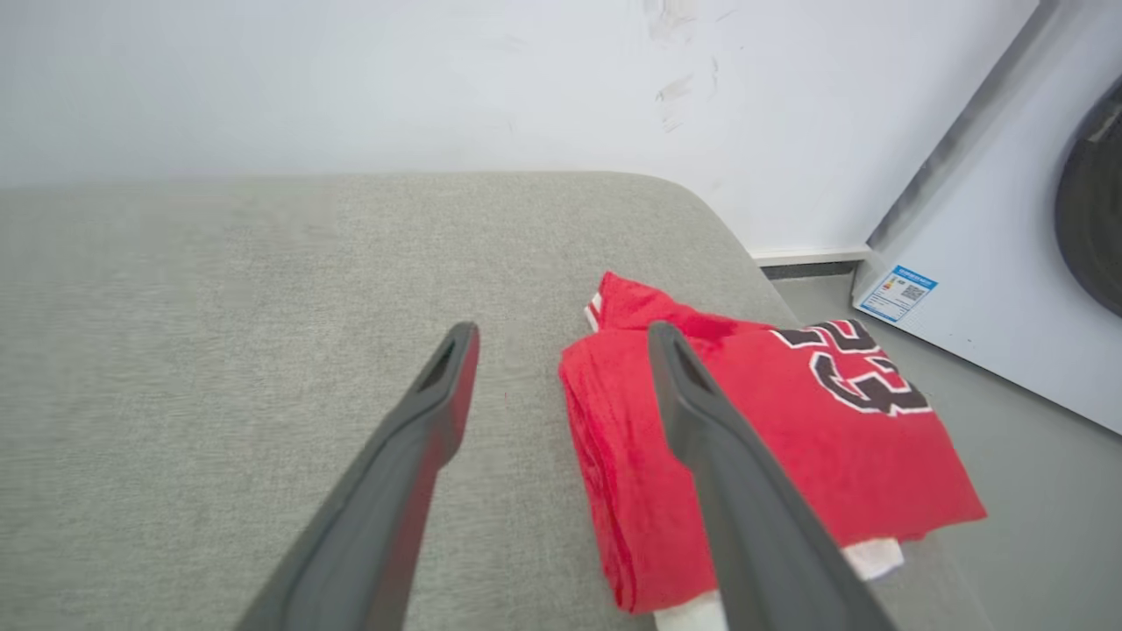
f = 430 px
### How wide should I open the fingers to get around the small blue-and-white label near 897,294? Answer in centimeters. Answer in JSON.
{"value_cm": 10.5}

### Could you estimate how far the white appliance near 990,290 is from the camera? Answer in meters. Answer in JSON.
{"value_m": 0.683}

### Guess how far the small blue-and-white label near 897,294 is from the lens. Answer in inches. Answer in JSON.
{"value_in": 30.1}

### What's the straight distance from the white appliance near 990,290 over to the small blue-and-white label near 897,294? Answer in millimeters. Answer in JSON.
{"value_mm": 132}

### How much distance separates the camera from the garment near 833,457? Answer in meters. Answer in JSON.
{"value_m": 0.199}

